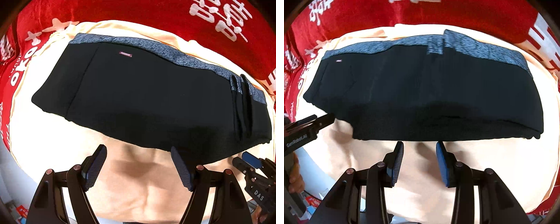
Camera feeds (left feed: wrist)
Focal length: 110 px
The depth at the spot at pixel (129,63) is 17.1 cm.
Judging by eye, the cream cloth @ (51,137) is 15.2 cm from the camera.
In this image, the depth of the black pants @ (146,96) is roughly 16.5 cm.
The z-distance from the camera to the grey-blue heathered waistband @ (172,53) is 17.4 cm.
The depth at the spot at pixel (174,99) is 16.8 cm.
